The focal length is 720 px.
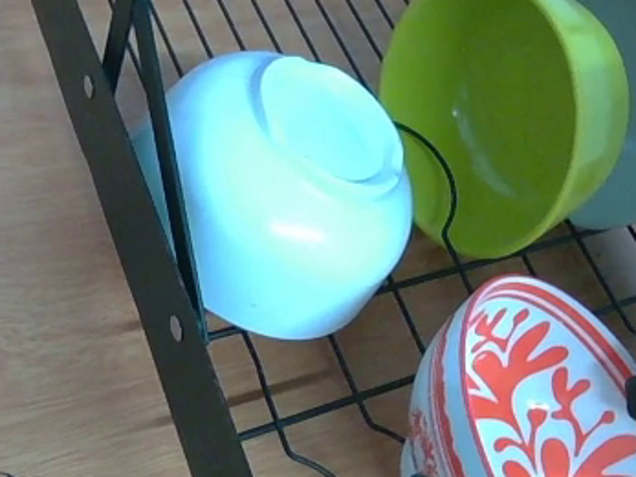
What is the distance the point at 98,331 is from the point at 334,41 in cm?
21.0

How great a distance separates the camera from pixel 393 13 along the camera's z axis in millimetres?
421

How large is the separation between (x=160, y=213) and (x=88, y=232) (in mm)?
73

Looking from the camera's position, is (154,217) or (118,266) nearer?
(154,217)

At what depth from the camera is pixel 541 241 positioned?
14.87 inches

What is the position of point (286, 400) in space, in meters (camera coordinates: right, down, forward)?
(-0.013, 0.064, 0.281)

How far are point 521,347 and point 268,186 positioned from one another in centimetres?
11.4

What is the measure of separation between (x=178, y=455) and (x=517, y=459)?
0.125 meters

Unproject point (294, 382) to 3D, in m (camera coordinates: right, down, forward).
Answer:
(-0.010, 0.057, 0.286)

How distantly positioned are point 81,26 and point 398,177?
0.407 ft

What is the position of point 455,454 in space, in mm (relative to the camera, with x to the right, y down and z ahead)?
(37, 58, 198)

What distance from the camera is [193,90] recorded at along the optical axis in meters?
0.238

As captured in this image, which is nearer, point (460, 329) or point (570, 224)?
point (460, 329)

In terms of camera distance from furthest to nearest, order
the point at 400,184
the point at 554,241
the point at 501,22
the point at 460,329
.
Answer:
the point at 554,241 → the point at 501,22 → the point at 400,184 → the point at 460,329

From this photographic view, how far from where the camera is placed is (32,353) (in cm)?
25.1

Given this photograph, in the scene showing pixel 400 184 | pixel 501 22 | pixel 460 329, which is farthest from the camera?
pixel 501 22

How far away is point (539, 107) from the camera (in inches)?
12.32

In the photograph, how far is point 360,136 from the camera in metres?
0.253

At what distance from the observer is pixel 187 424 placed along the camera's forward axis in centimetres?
22.6

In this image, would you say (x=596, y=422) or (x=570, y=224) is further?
(x=570, y=224)

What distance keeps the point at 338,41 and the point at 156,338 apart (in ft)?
0.712

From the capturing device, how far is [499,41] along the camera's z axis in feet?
1.042

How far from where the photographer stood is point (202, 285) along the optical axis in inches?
9.26
